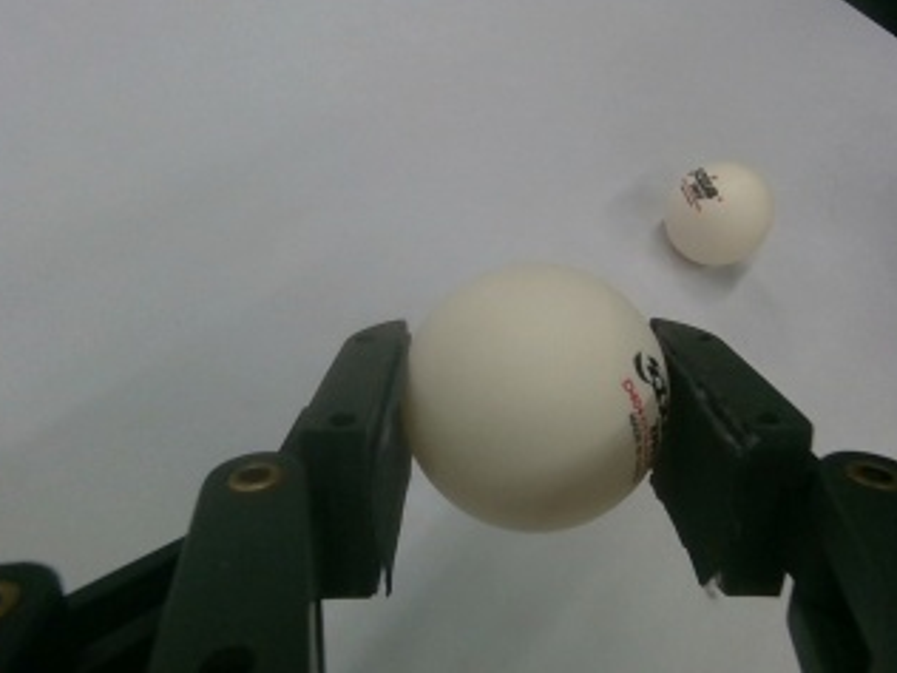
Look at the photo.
Input: Measure the width of the ping-pong ball located at (722, 205) from the image.
Output: 3.8 centimeters
Input: How far does the ping-pong ball located at (722, 205) lie from the point of view of this shot?
Output: 22.3 centimeters
